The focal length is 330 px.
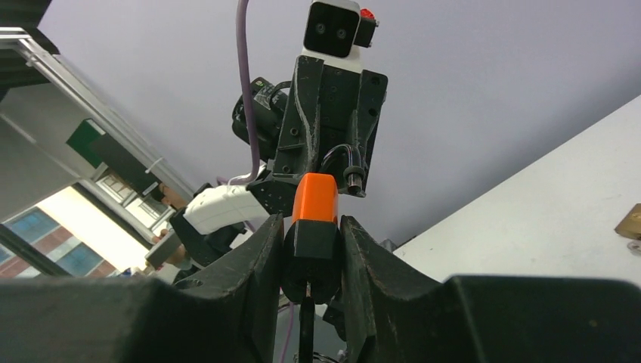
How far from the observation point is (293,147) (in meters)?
0.246

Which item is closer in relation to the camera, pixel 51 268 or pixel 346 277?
pixel 346 277

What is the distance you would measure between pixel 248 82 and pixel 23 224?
321.0 cm

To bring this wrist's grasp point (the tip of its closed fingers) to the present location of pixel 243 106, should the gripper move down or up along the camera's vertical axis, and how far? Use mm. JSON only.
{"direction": "up", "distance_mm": 95}

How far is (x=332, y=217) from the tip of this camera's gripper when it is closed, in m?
0.019

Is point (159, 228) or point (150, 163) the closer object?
point (150, 163)

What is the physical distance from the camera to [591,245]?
17.96 inches

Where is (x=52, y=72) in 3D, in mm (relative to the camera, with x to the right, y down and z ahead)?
(-572, -234, 698)

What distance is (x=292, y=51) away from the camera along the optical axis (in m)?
0.664

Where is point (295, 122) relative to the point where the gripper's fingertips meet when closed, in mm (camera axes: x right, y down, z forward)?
(-14, -64, 104)

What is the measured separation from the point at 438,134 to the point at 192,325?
733 millimetres

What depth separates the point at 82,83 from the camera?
72.7 cm

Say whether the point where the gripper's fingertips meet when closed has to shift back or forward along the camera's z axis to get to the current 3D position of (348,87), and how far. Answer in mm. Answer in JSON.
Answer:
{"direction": "forward", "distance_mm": 120}

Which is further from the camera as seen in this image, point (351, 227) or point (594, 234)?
point (594, 234)

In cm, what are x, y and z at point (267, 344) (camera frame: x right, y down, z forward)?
(-1.4, 4.6, 9.1)

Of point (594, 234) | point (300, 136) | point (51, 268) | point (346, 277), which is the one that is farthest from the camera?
point (51, 268)

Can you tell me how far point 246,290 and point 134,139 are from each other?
81.7 centimetres

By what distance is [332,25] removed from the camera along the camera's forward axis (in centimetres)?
27.2

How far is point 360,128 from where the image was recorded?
230 mm

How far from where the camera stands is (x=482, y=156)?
0.721m

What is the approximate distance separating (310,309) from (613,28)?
2.620ft

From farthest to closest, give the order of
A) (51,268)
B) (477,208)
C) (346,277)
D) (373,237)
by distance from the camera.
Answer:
(51,268) → (373,237) → (477,208) → (346,277)

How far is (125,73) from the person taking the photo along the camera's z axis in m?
0.715

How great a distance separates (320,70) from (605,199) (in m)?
0.508

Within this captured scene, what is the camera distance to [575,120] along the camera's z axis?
67.0 centimetres

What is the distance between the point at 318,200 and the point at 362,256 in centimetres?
4.6

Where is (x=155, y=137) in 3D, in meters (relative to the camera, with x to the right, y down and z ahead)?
(-0.384, -0.103, 0.771)
